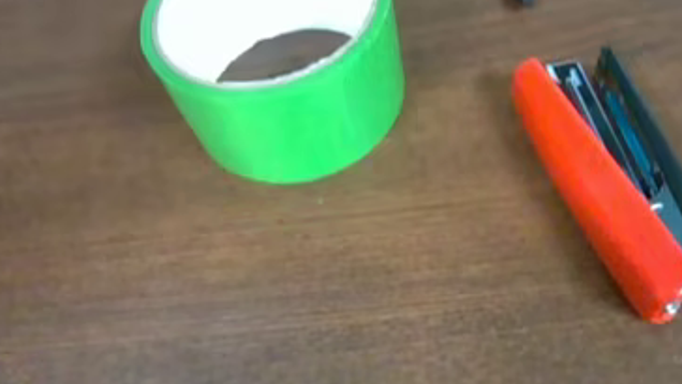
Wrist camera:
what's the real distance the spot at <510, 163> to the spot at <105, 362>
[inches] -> roughly 6.2 inches
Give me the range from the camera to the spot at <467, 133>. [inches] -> roughly 9.2 inches
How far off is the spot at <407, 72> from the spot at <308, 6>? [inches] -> roughly 2.0 inches
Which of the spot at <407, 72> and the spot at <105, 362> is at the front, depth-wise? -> the spot at <105, 362>
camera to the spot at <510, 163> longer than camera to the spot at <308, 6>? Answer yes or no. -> no
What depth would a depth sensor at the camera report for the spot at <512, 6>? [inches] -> roughly 10.4 inches
